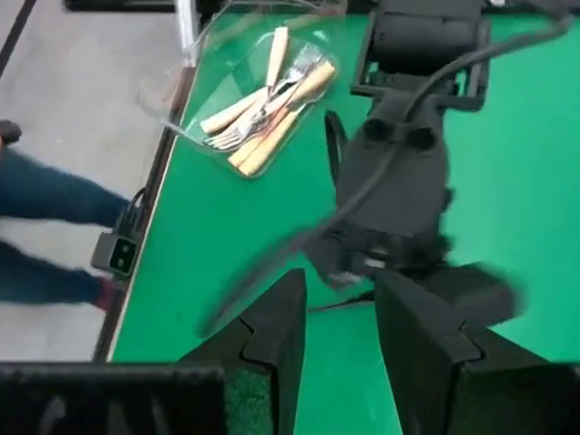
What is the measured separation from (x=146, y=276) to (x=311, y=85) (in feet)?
1.14

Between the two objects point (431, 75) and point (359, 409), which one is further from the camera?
point (359, 409)

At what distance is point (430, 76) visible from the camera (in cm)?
26.5

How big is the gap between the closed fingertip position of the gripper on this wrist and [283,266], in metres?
0.39

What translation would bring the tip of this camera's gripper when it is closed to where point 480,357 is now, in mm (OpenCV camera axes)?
(16, 3, -49)

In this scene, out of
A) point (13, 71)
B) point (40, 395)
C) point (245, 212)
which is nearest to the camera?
point (40, 395)

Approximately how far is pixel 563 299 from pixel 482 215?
124 mm

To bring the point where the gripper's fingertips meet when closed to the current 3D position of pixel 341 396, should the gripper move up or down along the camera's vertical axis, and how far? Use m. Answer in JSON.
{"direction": "down", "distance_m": 0.179}

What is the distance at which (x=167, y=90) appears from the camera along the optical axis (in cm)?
62.2

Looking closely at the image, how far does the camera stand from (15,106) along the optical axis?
186.4 centimetres

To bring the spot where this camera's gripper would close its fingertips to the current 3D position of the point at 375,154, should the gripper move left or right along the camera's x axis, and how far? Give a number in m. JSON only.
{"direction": "right", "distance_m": 0.036}

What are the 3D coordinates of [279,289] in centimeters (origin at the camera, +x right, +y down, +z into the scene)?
(-0.2, 1.7, 9.1)

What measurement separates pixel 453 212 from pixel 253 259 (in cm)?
25.6

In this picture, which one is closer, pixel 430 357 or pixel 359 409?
pixel 430 357

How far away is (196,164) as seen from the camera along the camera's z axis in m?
0.57

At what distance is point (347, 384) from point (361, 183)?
0.29 meters

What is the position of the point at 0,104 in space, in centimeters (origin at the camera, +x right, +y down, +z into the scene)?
(-137.7, -53.7, 188.9)

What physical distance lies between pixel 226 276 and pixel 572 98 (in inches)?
19.79

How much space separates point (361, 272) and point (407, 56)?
15.0cm

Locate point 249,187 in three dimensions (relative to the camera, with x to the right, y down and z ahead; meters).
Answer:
(-0.055, -0.040, 0.539)

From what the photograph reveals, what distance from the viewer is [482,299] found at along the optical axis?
0.828ft

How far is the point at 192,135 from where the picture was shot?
580mm

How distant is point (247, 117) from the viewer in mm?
559

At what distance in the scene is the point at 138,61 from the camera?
1.82 metres

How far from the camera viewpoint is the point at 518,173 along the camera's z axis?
47.8cm

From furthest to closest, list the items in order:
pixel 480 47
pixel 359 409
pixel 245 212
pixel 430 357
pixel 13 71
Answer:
pixel 13 71, pixel 245 212, pixel 359 409, pixel 480 47, pixel 430 357

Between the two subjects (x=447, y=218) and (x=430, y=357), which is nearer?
(x=430, y=357)
